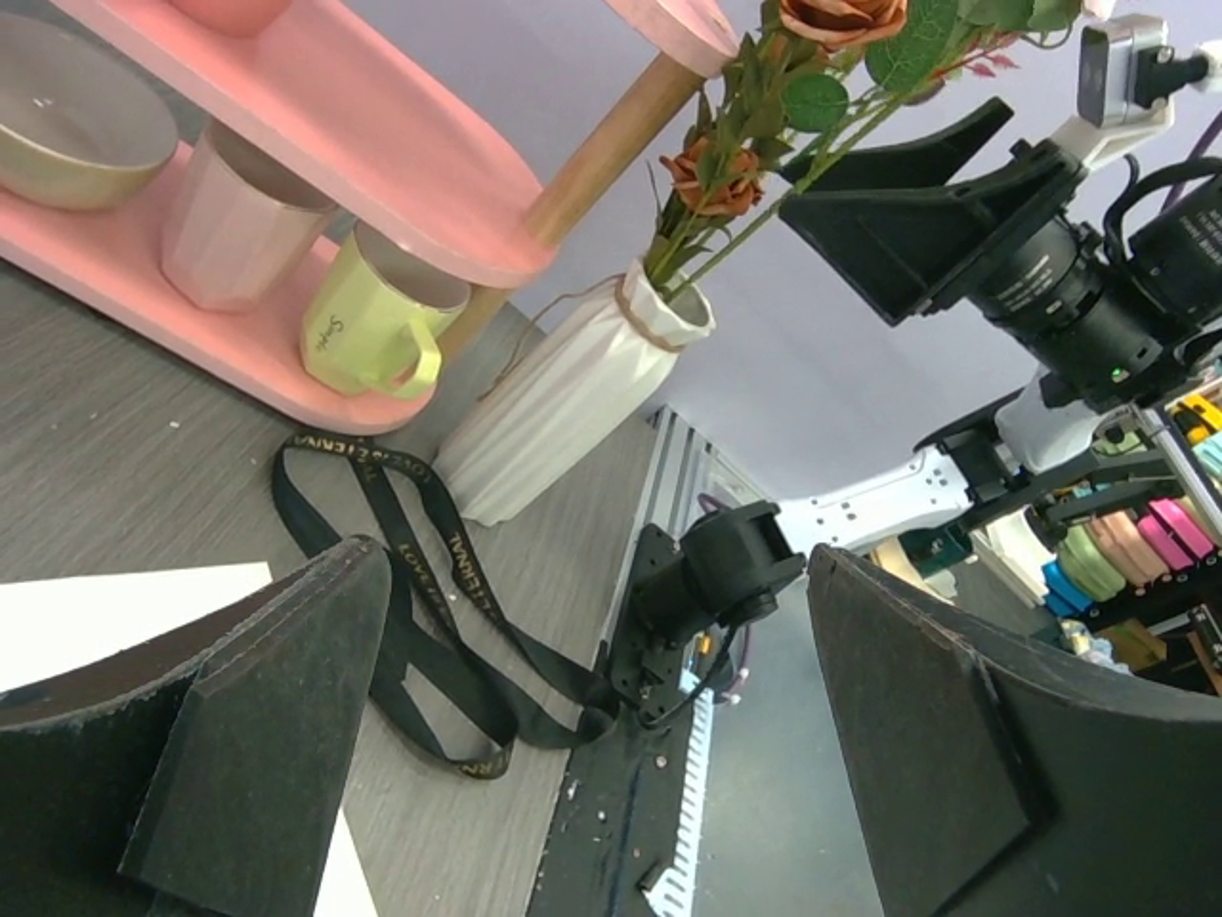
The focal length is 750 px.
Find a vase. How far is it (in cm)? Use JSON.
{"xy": [617, 348], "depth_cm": 47.4}
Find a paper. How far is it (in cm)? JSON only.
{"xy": [62, 625], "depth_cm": 36.2}
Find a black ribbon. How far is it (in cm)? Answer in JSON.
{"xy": [503, 711], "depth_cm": 49.8}
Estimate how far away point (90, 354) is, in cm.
44.9
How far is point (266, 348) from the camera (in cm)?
50.4
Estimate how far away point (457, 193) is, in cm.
45.4
